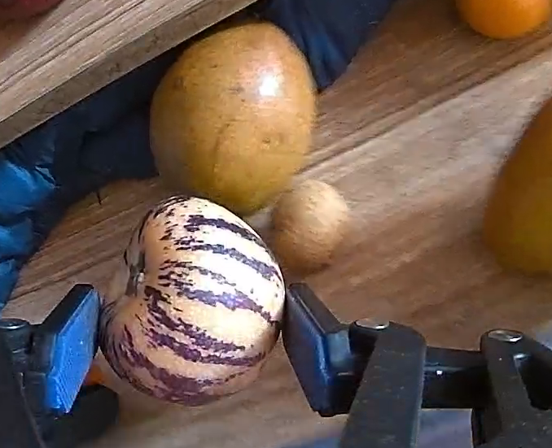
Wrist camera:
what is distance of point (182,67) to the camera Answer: 18.9 centimetres
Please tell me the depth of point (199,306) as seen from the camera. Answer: 12.2 centimetres
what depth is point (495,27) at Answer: 19.0 centimetres
